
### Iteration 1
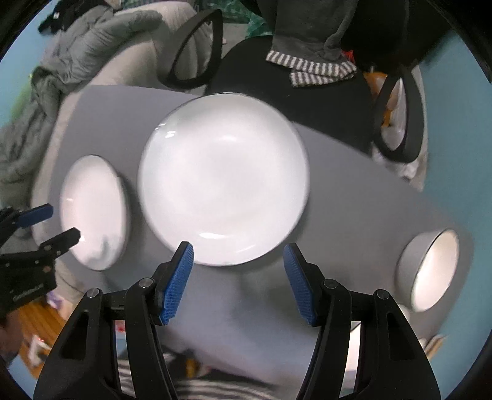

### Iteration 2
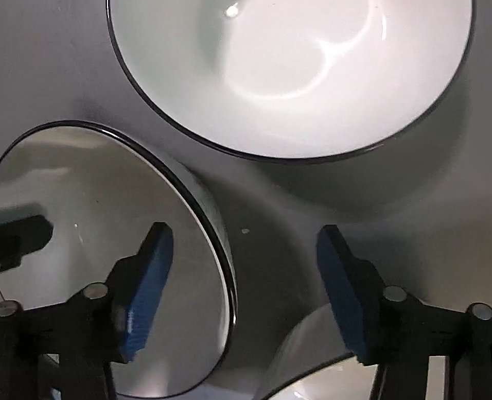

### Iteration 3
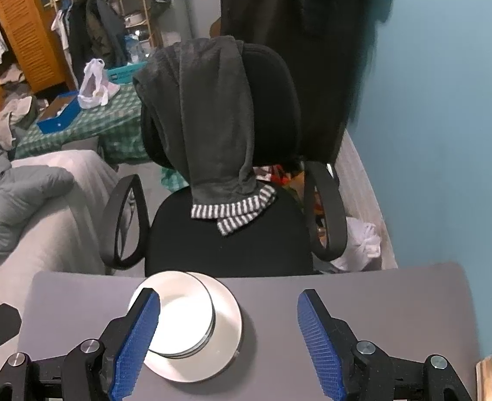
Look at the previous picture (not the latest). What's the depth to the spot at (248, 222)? 5.6 inches
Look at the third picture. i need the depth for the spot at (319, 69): 31.7 inches
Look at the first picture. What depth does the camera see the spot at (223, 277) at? 8.6 inches
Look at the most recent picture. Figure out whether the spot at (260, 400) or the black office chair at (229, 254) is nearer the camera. The spot at (260, 400)
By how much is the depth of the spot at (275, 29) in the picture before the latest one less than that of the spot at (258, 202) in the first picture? 2.8 inches
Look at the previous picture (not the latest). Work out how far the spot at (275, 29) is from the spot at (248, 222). 3.3 inches
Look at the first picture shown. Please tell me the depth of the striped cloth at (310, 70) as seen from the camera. 14.7 inches
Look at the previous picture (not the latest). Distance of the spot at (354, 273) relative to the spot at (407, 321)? 0.9 inches
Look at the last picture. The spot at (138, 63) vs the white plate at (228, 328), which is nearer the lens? The white plate at (228, 328)
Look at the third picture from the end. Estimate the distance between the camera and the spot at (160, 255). 9.1 inches
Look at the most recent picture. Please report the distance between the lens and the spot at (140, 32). 58.9 inches
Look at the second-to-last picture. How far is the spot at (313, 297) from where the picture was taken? 5.8 inches
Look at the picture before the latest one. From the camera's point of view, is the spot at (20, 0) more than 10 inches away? No
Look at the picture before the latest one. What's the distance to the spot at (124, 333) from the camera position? 2.7 inches
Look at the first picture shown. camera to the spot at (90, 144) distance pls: 10.0 inches
